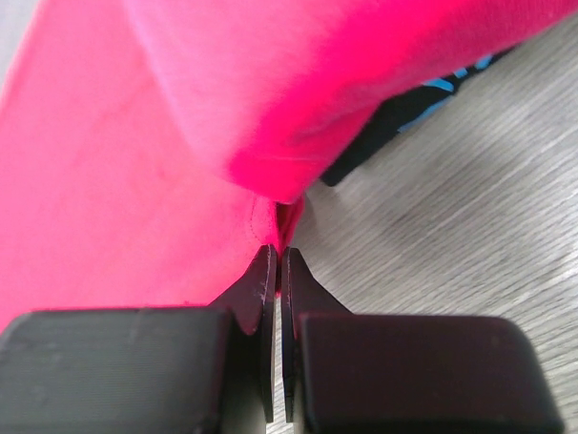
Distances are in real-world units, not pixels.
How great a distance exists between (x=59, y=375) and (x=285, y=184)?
88 mm

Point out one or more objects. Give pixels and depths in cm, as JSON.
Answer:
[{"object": "red cloth", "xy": [105, 175], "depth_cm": 24.2}]

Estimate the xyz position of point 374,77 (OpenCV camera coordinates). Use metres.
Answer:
(0.019, -0.030, 0.081)

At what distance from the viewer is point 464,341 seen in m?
0.033

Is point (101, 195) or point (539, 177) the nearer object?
point (539, 177)

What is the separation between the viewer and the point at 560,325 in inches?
5.39

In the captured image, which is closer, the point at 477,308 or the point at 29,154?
the point at 477,308

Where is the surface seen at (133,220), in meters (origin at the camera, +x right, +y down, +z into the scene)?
(-0.099, 0.002, 0.235)

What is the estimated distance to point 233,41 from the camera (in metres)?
0.086

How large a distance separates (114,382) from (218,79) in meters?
0.078

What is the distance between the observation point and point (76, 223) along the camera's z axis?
0.263m

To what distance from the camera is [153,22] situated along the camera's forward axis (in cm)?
10.0

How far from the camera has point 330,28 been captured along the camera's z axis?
7.4cm

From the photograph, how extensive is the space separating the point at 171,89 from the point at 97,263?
195mm

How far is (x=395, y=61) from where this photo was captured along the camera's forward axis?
77 millimetres

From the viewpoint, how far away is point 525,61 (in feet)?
0.442

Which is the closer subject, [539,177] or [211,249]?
[539,177]

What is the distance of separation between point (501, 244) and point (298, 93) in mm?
107
